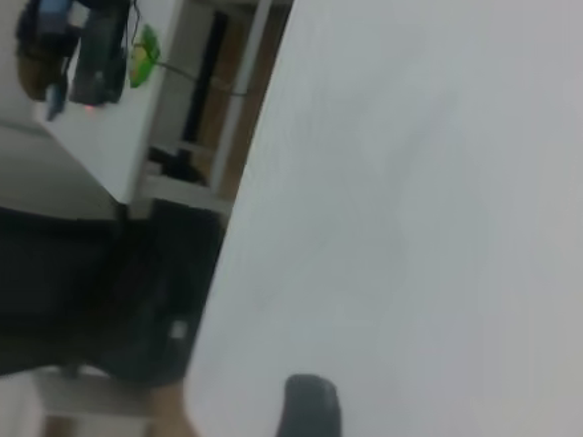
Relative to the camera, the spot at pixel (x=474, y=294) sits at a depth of 0.453 m.
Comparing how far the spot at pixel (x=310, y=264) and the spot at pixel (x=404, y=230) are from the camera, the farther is the spot at pixel (x=310, y=264).
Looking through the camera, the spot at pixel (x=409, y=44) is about 0.553 m away.
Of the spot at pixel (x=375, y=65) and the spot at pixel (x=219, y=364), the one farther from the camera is the spot at pixel (x=219, y=364).
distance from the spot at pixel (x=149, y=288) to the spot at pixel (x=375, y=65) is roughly 1.271 m
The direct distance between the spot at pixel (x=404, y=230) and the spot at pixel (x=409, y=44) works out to 0.130 m.
